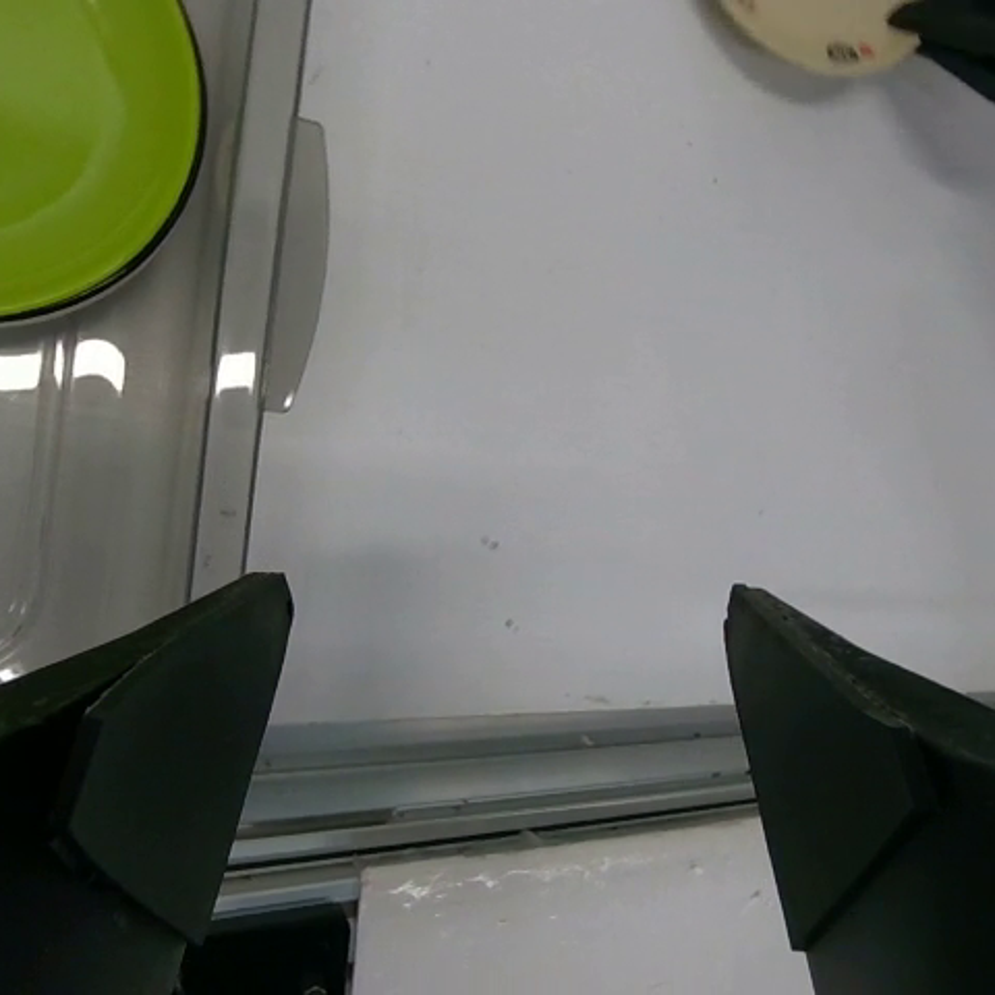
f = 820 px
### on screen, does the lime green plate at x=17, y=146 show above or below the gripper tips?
Above.

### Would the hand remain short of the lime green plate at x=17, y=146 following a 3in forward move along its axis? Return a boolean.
True

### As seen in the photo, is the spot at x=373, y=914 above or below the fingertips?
Below.

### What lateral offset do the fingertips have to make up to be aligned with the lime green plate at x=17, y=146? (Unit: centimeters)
17.2cm to the left.

